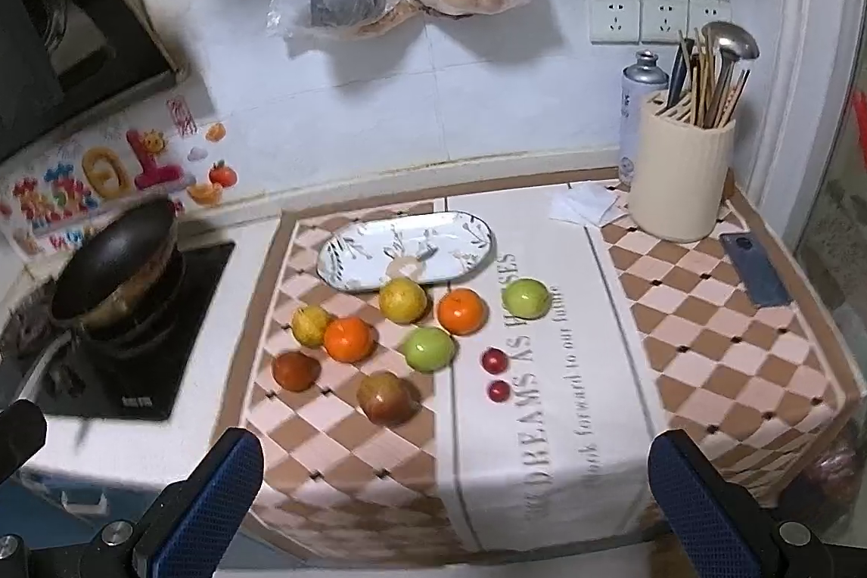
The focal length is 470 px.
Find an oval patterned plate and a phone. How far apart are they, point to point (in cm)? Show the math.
Oval patterned plate: pixel (442, 247), depth ≈ 73.6 cm
Phone: pixel (766, 291), depth ≈ 58.4 cm
Difference across the image ≈ 48.8 cm
Depth difference = 73.6 - 58.4 = 15.2 cm
Distance = √(difference across the image² + depth difference²) = √(48.8² + 15.2²) = 51.1 cm
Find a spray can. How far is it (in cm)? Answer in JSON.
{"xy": [644, 76], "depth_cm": 64.1}
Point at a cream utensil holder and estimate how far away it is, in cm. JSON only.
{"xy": [682, 161], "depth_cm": 58.2}
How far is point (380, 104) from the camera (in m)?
0.75
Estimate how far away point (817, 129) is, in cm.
60.2
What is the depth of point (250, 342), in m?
0.67
